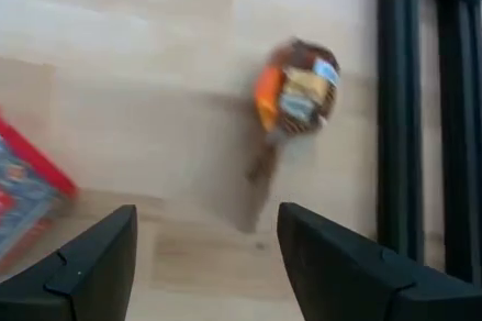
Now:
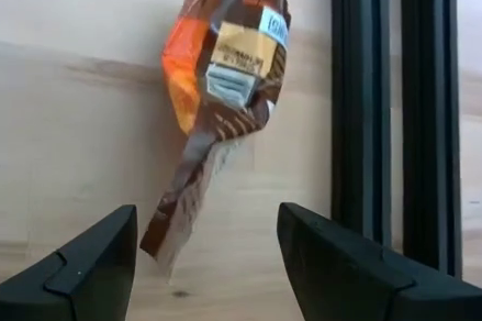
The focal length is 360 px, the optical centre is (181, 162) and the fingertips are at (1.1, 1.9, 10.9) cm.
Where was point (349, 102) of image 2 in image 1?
[391, 124]
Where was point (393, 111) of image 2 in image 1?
[429, 131]
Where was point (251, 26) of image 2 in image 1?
[311, 72]
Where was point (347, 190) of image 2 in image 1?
[389, 187]
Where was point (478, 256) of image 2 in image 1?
out of view
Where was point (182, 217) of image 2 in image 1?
[258, 192]
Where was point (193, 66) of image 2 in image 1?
[273, 95]
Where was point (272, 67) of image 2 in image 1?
[326, 96]
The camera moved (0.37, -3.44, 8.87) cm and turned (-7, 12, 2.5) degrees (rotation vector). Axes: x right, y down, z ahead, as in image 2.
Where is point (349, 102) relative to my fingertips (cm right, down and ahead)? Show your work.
Match in image 1: (391, 124)
Lens distortion: small
Without the rotation = (391, 124) rotated by (7, -12, -2.5) degrees = (300, 77)
Disparity in x = 300 - 349 = -49 px
Pixels from centre = 300 - 181 = 119 px
Depth = (focal length * move right - pixels from centre * move ahead) / disparity = (360 * 0.37 - 119 * 8.87) / (-49) = (133.2 - 1055.53) / (-49) = -922.33 / (-49) = 18.8 cm
Right of the camera = (x - centre x) * depth / focal length = (349 - 181) * 18.8 / 360 = 8.8 cm
Down from the camera = (y - centre y) * depth / focal length = (102 - 162) * 18.8 / 360 = -3.1 cm
Offset = (right, down, depth) - fingertips = (8.8, -3.1, 18.8) - (1.1, 1.9, 10.9) = (7.7, -5.0, 7.9) cm
Would the fingertips close on that exact spot? no
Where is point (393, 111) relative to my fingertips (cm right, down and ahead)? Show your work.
Match in image 1: (429, 131)
Lens distortion: small
Without the rotation = (429, 131) rotated by (7, -12, -2.5) degrees = (332, 83)
Disparity in x = 332 - 393 = -61 px
Pixels from centre = 332 - 181 = 151 px
Depth = (focal length * move right - pixels from centre * move ahead) / disparity = (360 * 0.37 - 151 * 8.87) / (-61) = (133.2 - 1339.37) / (-61) = -1206.17 / (-61) = 19.8 cm
Right of the camera = (x - centre x) * depth / focal length = (393 - 181) * 19.8 / 360 = 11.7 cm
Down from the camera = (y - centre y) * depth / focal length = (111 - 162) * 19.8 / 360 = -2.8 cm
Offset = (right, down, depth) - fingertips = (11.7, -2.8, 19.8) - (1.1, 1.9, 10.9) = (10.6, -4.7, 8.9) cm
Would the fingertips close on that exact spot? no
